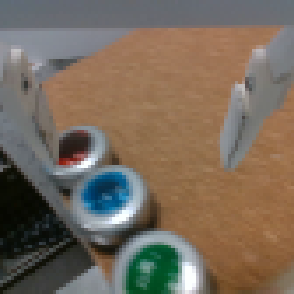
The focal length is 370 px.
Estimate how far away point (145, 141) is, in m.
0.39
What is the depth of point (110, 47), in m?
0.54
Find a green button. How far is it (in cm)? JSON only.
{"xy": [155, 267], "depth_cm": 24.3}
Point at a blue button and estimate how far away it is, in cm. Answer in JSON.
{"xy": [106, 194], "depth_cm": 29.8}
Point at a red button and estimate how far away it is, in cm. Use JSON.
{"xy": [71, 155], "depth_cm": 34.3}
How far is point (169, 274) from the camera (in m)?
0.24
